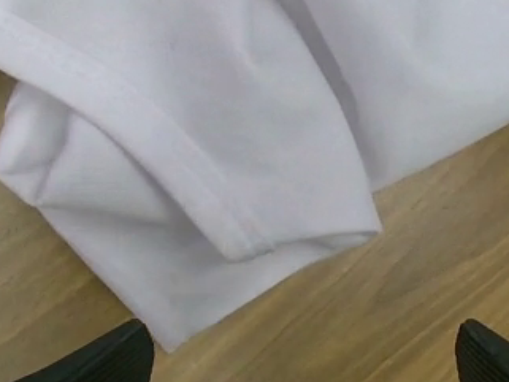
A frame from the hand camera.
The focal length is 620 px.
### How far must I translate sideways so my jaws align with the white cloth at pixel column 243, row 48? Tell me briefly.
1.6cm to the left, roughly.

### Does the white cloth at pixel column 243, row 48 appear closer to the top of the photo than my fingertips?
Yes.

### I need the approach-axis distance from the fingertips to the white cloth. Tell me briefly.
7.1cm ahead.

